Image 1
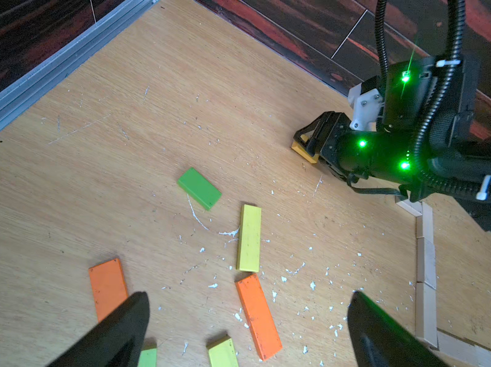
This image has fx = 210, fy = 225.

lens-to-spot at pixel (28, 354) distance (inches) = 7.4
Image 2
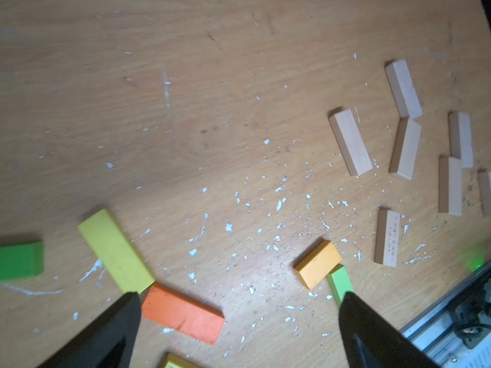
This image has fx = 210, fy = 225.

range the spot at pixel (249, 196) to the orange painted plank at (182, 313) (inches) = 5.7
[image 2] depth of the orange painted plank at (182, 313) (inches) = 8.5
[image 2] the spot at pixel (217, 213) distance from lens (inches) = 9.9
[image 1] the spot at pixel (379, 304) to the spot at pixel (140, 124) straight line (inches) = 18.5
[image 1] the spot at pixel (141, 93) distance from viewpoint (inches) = 13.3
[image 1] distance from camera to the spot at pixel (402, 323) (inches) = 13.5
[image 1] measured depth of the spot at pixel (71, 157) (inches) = 10.4
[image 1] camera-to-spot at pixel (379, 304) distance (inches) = 13.5
